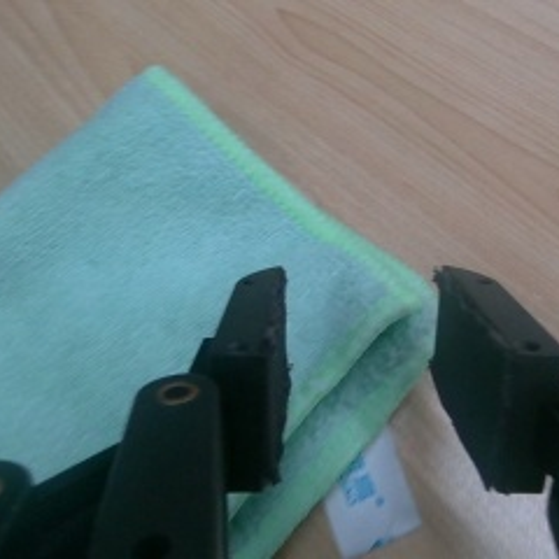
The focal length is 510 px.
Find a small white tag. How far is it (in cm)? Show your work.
Location: (371, 511)
Opposite edges: (326, 508), (403, 481)
Size in pixels = √((403 − 326)² + (508 − 481)²) = 82 px
Actual size ≈ 2.0 cm
Distance from the camera = focal length × actual size / size in pixels = 510 × 2.0 / 82 = 12.4 cm
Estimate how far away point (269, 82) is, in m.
0.18
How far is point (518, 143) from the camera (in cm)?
16.2
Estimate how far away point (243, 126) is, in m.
0.17
